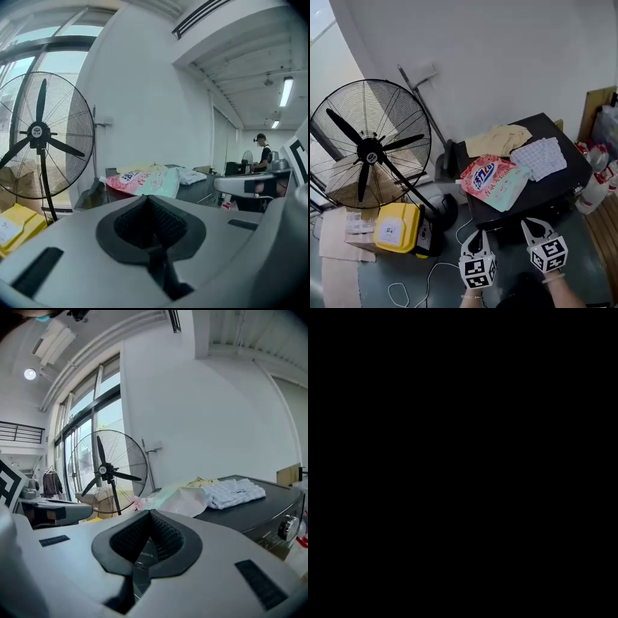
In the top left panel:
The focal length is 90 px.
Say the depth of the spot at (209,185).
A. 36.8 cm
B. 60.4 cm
A
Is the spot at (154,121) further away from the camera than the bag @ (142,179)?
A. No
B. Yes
B
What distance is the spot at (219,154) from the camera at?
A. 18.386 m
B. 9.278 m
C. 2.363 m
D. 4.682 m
C
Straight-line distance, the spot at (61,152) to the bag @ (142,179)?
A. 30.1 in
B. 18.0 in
A
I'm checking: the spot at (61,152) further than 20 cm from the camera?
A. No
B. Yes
B
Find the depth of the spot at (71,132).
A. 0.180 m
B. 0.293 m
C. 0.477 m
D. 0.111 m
C
